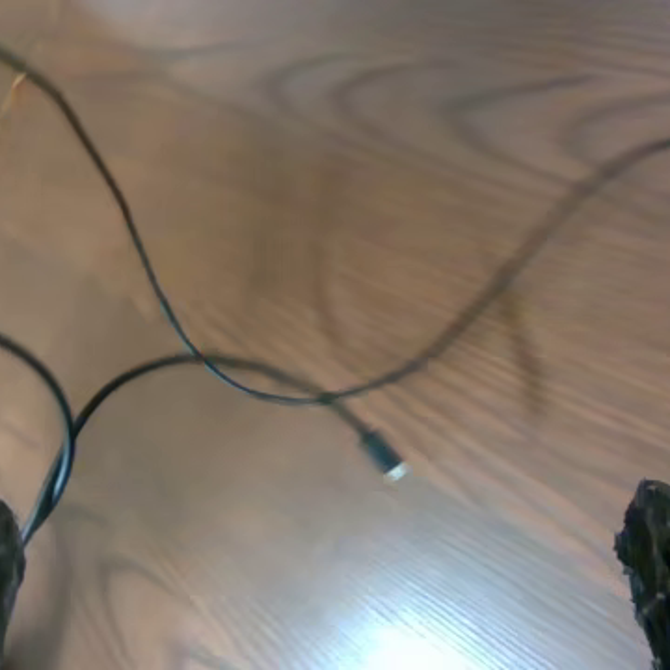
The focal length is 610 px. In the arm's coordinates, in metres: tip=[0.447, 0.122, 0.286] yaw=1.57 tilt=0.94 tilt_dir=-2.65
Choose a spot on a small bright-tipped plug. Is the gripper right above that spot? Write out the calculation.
Small bright-tipped plug: pixel (378, 464)
Going straight down, the gripper lands at: (599, 558)
Error right in the picture ≈ -0.130 m
Error up in the picture ≈ 0.061 m
Picture right, in the arm's axes = (cos(yaw), sin(yaw)) = (cos(1.57), sin(1.57)) = (0.001, 1.000)
Picture up, in the arm's axes = (-sin(yaw), cos(yaw)) = (-1.000, 0.001)
Move = error right · picture right + error up · picture up = -0.130 · (0.001, 1.000) + 0.061 · (-1.000, 0.001) = (-0.061, -0.130) m
Goal = tip + move = (0.447, 0.122) + (-0.061, -0.130) = (0.386, -0.008) m
Distance to move = √((-0.061)² + (-0.130)²) = 0.144 m
Lined up (within 0.02 m)? 0.144 ≥ 0.02, so no
